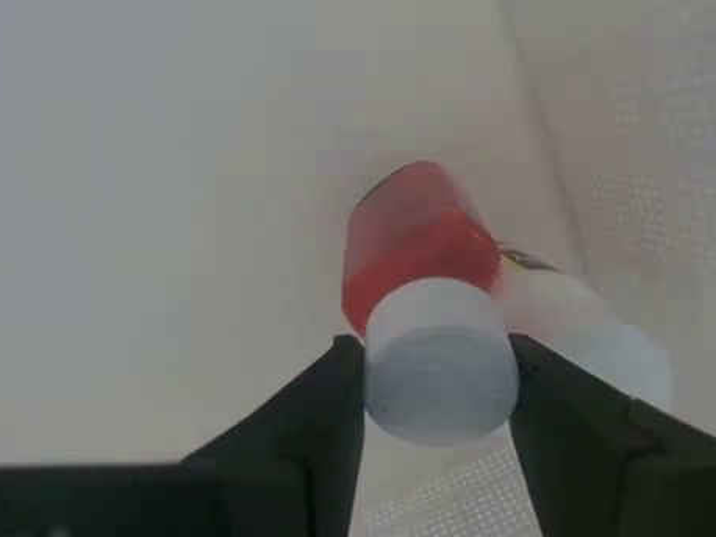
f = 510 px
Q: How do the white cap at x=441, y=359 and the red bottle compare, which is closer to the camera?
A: the white cap
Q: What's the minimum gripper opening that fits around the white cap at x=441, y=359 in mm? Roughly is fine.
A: 26 millimeters
